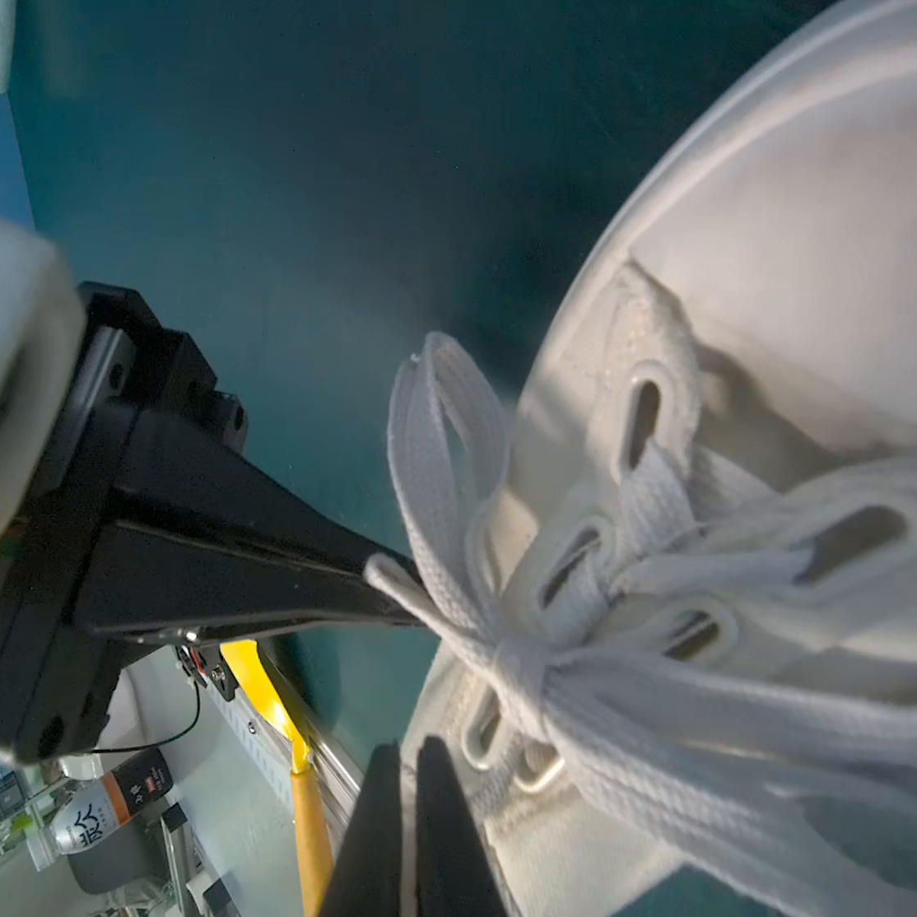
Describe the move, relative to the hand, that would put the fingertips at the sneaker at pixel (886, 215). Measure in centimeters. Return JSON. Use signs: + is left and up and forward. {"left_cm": -6.4, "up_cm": 8.1, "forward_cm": 1.4}
